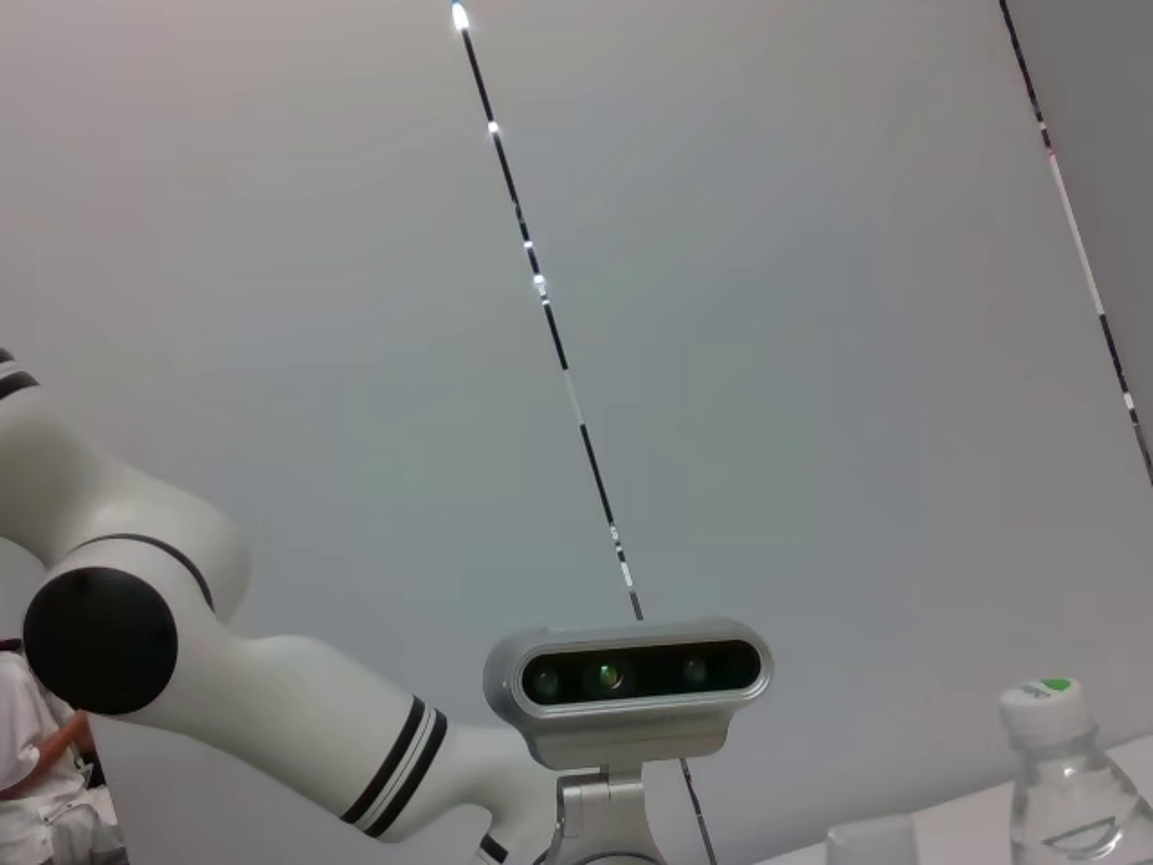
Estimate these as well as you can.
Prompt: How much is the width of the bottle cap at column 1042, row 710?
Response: 0.030 metres

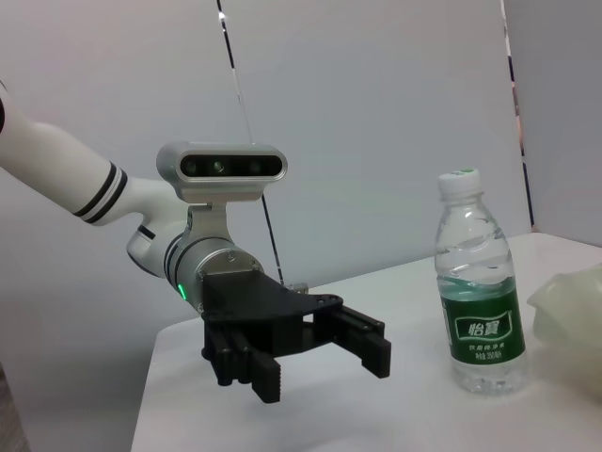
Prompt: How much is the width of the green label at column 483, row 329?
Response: 0.057 metres

